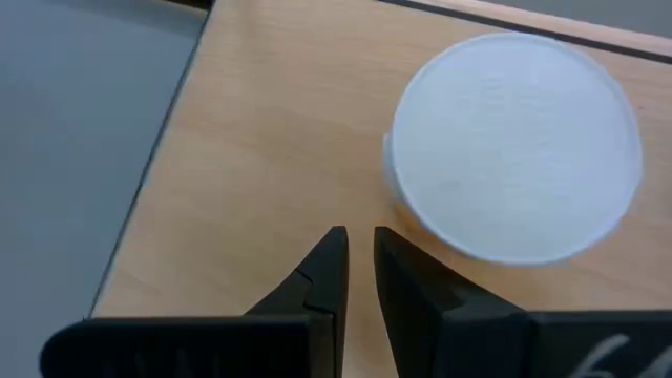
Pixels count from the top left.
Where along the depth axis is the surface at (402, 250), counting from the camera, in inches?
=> About 3.4 in from the camera.
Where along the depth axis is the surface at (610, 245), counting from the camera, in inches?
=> About 4.7 in from the camera.
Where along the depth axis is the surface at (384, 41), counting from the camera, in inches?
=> About 5.6 in from the camera.
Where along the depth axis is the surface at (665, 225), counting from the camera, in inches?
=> About 4.7 in from the camera.
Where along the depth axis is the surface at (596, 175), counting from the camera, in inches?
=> About 2.4 in from the camera.
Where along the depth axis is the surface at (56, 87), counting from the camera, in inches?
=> About 8.5 in from the camera.
